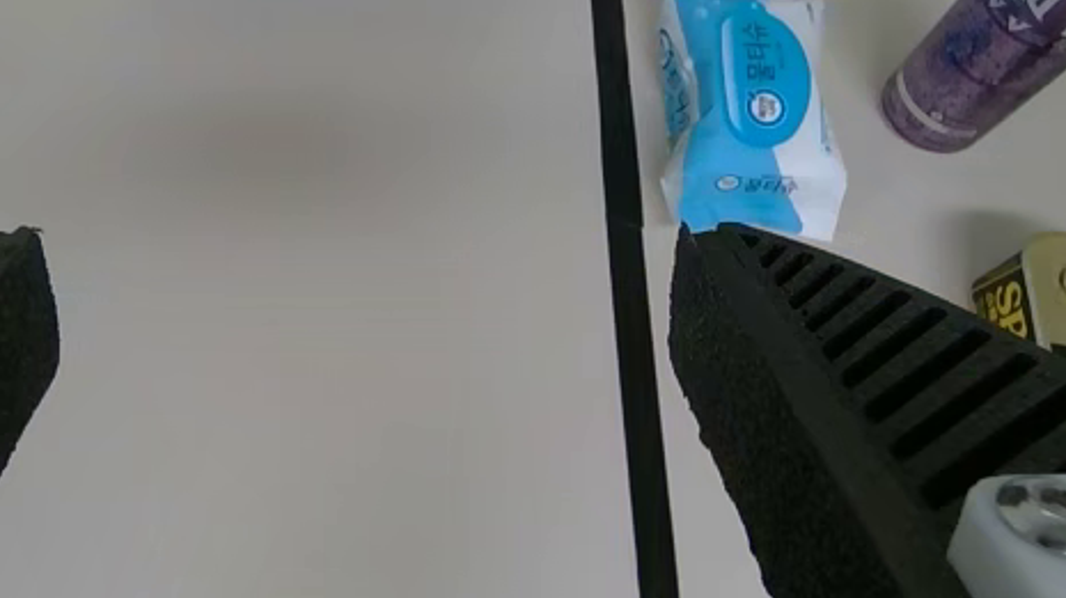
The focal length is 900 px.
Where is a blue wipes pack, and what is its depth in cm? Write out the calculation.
Location: (755, 154)
Edges: (665, 106), (821, 106)
Size in the image = 821 - 665 = 156 px
Actual size: about 7.8 cm
Distance = focal length * actual size / size in the image = 900 * 7.8 / 156 = 45.0 cm
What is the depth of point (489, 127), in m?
0.496
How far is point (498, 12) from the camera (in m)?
0.528
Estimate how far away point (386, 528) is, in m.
0.407
